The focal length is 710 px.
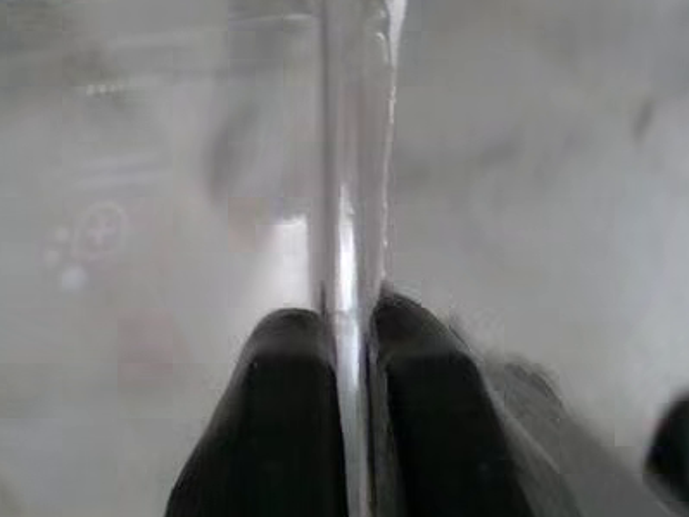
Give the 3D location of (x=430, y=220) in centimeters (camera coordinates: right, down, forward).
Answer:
(7.6, -3.4, 64.0)

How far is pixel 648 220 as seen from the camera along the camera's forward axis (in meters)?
0.642

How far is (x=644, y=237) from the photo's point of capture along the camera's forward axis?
2.094ft

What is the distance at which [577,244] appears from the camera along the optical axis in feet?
2.085

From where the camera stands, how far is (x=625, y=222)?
640mm

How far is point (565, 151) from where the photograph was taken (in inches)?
25.81

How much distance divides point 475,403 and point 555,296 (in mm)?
582

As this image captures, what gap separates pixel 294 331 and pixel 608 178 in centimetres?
62.1

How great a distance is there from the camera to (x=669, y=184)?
2.135 ft

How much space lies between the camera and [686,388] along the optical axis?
0.613 metres

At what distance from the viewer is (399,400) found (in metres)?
0.071

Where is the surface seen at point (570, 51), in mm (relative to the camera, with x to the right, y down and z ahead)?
(215, -198, 695)

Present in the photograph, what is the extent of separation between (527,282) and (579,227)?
0.225 feet

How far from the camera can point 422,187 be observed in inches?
25.38

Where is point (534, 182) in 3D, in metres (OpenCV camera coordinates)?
(0.169, -0.068, 0.647)

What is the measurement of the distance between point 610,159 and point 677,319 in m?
0.151
